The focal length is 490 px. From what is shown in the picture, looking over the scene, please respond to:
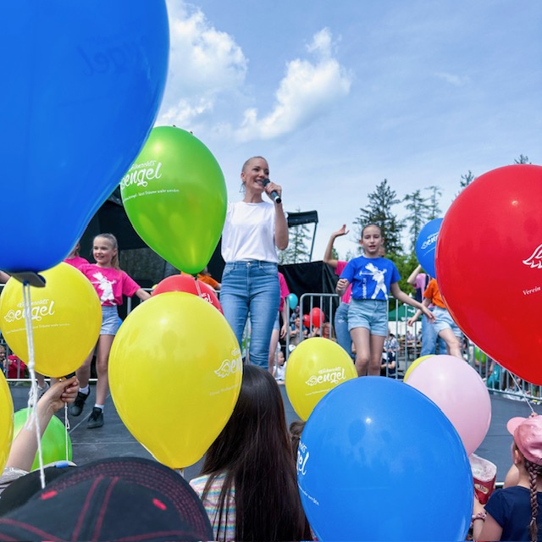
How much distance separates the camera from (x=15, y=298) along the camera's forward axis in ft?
5.85

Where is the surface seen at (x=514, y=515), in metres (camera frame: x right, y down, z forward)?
(0.83, 0.83, 1.67)

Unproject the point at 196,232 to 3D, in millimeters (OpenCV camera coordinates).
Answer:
(-350, -180, 2287)

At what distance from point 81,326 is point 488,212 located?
1.43 m

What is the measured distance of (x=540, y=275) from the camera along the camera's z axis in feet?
4.15

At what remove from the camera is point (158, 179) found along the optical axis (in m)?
2.15

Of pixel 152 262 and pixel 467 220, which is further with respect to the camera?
pixel 152 262

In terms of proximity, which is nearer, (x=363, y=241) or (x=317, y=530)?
(x=317, y=530)

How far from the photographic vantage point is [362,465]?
103 cm

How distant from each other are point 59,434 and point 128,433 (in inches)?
65.6

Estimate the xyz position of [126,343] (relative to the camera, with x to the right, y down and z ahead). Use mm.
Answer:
(-439, 220, 1488)

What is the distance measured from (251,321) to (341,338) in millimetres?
1895

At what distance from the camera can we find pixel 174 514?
578 mm

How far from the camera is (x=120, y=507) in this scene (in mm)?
550

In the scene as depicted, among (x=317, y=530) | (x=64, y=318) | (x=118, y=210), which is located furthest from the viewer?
(x=118, y=210)

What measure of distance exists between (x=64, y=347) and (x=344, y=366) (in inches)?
70.0

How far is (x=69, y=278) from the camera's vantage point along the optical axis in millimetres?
1822

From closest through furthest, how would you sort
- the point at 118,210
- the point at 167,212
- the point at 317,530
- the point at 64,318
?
the point at 317,530 < the point at 64,318 < the point at 167,212 < the point at 118,210

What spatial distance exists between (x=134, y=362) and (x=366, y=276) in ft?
9.63

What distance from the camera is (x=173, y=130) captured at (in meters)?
2.32

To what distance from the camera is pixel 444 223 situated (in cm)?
147

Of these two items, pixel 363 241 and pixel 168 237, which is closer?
pixel 168 237

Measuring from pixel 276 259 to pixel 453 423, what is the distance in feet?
4.41
